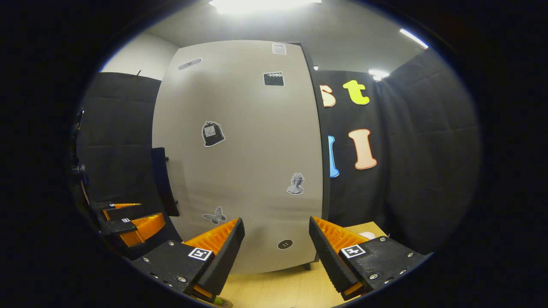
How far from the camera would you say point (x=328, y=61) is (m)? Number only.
0.887
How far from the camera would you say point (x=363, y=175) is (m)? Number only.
0.738
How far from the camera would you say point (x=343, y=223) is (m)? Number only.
0.716
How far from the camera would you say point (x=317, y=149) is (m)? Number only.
0.266
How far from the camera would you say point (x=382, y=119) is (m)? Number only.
0.735
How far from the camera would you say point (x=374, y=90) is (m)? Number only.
0.764
